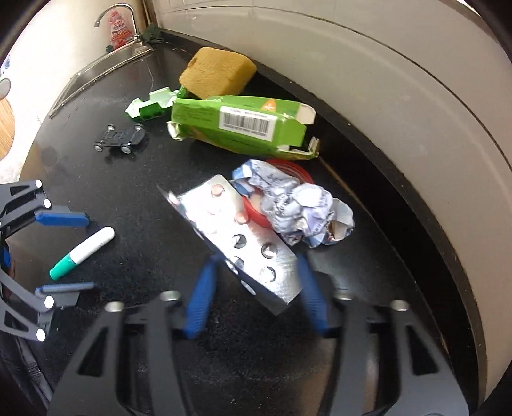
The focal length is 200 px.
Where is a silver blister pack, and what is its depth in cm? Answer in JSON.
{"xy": [236, 236], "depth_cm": 13.4}
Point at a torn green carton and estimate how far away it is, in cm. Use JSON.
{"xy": [243, 125], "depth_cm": 12.1}
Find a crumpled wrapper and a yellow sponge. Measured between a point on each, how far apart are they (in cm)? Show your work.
Crumpled wrapper: at (297, 208), depth ≈ 10.1 cm
Yellow sponge: at (217, 76), depth ≈ 17.0 cm
Difference in the image plane ≈ 15.3 cm
Depth difference = 17.0 - 10.1 = 6.9 cm
Straight-line distance = √(difference in the image plane² + depth difference²) = √(15.3² + 6.9²) = 16.8 cm
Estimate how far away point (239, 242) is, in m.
0.132
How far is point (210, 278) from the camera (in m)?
0.096
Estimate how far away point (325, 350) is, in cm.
10.0
